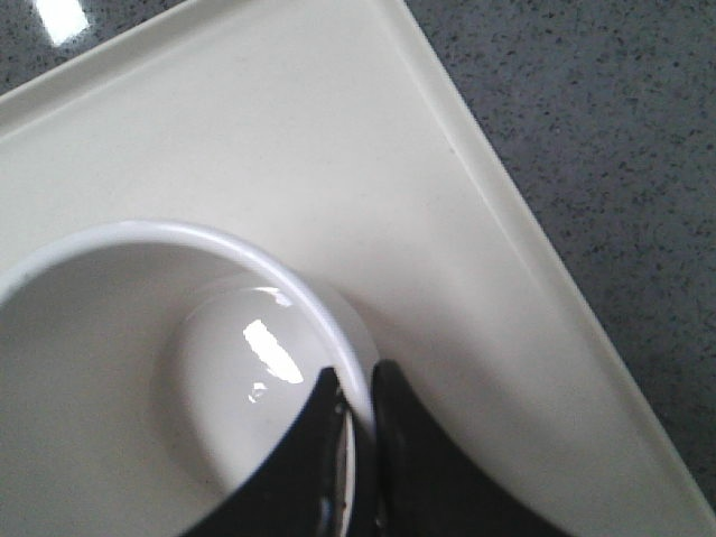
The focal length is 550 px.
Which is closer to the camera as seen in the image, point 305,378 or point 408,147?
point 305,378

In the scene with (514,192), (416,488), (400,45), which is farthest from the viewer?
(400,45)

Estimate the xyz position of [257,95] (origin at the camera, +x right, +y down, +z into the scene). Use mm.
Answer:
(-42, -72, 229)

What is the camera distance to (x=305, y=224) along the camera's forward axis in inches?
8.66

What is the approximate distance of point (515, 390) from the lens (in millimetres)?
205

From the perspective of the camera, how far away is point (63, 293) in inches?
5.01

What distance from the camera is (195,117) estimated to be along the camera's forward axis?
0.229 meters

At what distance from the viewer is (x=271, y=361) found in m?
0.189

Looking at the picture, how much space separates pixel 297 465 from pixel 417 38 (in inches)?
7.39

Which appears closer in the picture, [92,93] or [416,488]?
[416,488]

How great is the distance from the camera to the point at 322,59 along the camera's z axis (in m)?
0.229

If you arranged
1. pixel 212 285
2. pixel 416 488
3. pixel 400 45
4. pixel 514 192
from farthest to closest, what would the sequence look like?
pixel 400 45
pixel 514 192
pixel 212 285
pixel 416 488

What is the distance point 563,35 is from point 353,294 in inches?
5.38

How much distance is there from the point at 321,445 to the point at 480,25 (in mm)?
202

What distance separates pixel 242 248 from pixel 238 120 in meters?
0.134

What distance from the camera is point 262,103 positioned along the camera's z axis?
22.8 centimetres

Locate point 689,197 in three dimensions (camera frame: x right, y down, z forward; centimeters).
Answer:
(12.8, -2.7, 21.5)

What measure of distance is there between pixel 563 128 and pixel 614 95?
2.5 cm

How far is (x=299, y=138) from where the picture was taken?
0.225 m

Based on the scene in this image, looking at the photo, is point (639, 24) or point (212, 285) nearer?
point (212, 285)

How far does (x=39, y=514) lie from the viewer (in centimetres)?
13.0

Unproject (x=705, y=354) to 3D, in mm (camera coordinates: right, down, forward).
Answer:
(128, 32, 206)

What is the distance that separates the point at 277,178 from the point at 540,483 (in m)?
0.151
